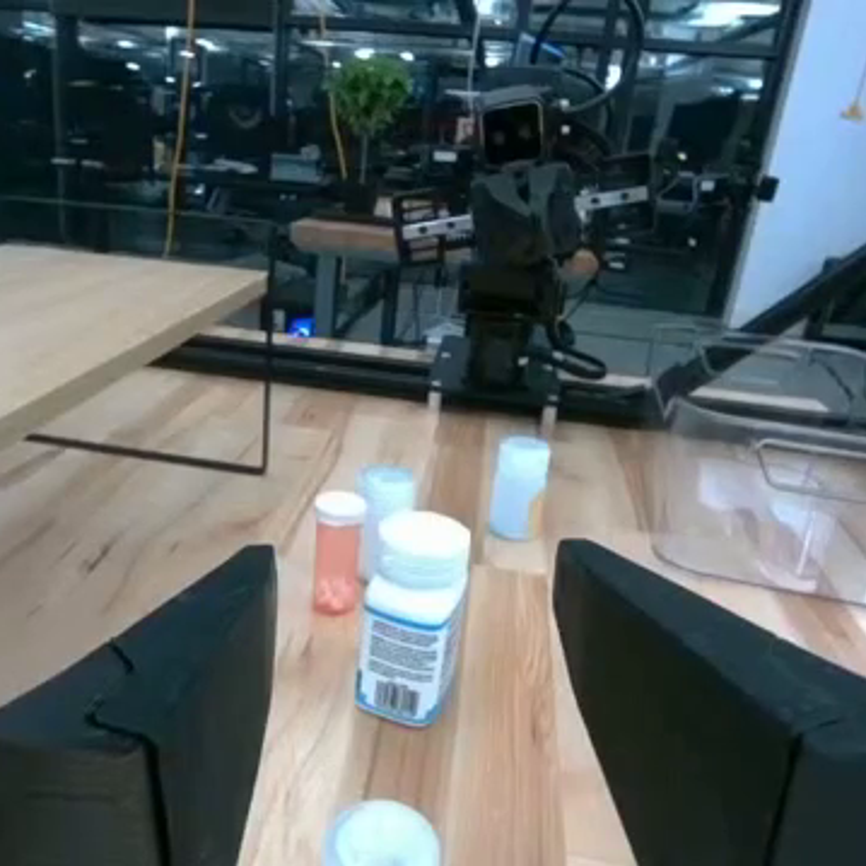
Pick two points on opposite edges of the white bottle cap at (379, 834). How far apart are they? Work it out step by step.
Actual span ≈ 2.9 cm
Edges: (329, 834), (435, 834)
Span in pixels = 435 - 329 = 106 px
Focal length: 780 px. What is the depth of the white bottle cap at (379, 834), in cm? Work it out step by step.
Depth = focal length · actual span / span in pixels = 780 · 2.9 / 106 = 21.3 cm
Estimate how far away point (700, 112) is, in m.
3.159
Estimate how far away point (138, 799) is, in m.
0.057
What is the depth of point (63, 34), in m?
3.274
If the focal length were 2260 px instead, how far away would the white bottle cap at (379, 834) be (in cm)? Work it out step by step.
Depth = focal length · actual span / span in pixels = 2260 · 2.9 / 106 = 61.8 cm
